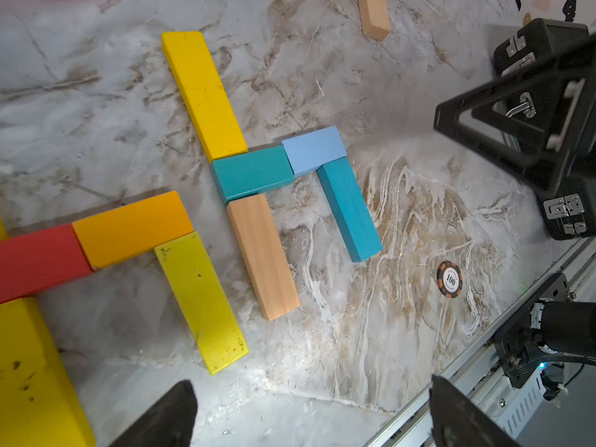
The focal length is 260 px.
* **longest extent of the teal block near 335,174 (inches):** 3.5
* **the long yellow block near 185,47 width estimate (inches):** 1.2
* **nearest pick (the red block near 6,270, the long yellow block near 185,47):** red block
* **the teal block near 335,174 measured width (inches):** 1.3
